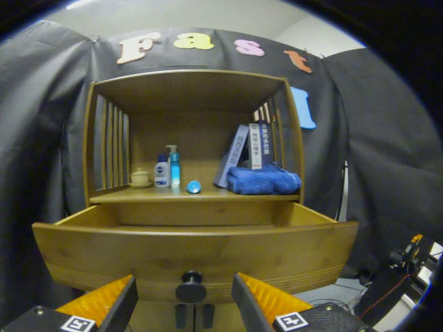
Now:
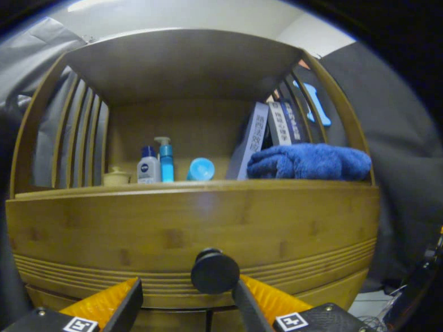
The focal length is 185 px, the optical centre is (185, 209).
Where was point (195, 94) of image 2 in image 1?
[196, 108]
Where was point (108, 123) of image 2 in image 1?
[129, 129]
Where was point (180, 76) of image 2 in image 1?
[184, 98]
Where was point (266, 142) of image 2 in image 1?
[243, 156]
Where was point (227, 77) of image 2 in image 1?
[221, 99]
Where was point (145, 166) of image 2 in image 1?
[160, 168]
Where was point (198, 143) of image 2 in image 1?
[198, 147]
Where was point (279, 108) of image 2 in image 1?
[257, 129]
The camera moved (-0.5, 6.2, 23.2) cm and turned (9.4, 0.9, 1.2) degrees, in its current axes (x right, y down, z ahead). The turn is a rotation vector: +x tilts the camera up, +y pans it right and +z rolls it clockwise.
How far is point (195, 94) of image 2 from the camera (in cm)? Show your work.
In image 1: (196, 108)
Lens distortion: too large to triangulate
Depth ≈ 48.0 cm
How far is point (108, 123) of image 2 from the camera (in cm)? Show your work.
In image 1: (129, 129)
Lens distortion: too large to triangulate
Depth ≈ 50.8 cm
